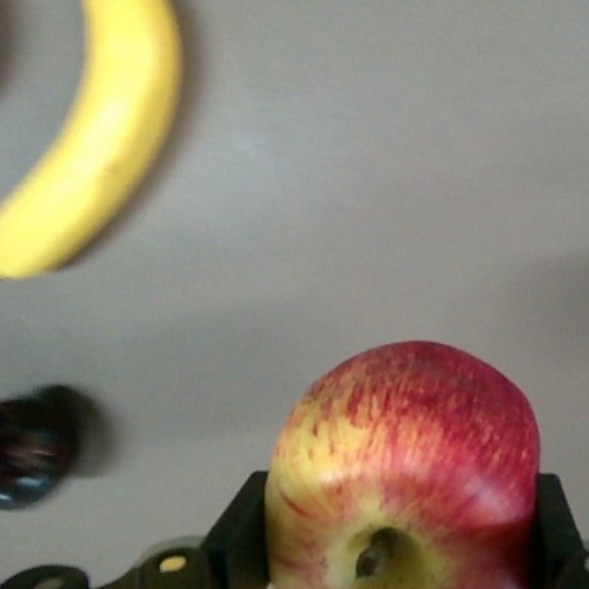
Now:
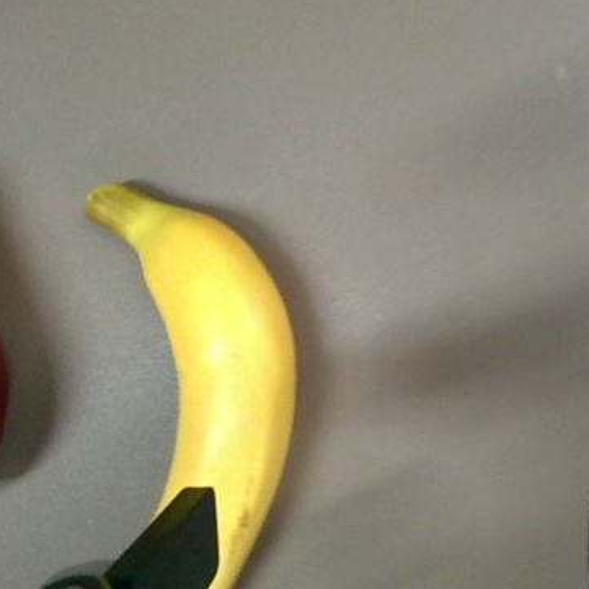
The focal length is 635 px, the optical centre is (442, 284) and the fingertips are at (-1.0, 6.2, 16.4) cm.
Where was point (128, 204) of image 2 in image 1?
out of view
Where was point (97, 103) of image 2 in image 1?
out of view
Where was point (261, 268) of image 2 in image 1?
[168, 8]
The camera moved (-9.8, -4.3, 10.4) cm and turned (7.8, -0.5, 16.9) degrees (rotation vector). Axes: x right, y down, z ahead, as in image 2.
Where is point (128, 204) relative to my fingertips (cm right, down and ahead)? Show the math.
In image 1: out of view, so can't triangulate
Depth by eye ≈ 22.1 cm
Right of the camera = (x - centre x) × depth / focal length = (128 - 442) × 22.1 / 635 = -10.9 cm
Down from the camera = (y - centre y) × depth / focal length = (204 - 284) × 22.1 / 635 = -2.8 cm
Offset = (right, down, depth) - fingertips = (-10.9, -2.8, 22.1) - (-1.0, 6.2, 16.4) = (-9.9, -9.0, 5.7) cm
Between the fingers? no
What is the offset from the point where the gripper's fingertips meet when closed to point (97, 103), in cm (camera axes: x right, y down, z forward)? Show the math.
In image 1: out of view, so can't triangulate
Depth by eye ≈ 23.3 cm
Right of the camera ≈ -12.8 cm
Down from the camera ≈ -6.7 cm
Offset = (right, down, depth) - fingertips = (-12.8, -6.7, 23.3) - (-1.0, 6.2, 16.4) = (-11.8, -12.9, 6.9) cm
Between the fingers? no
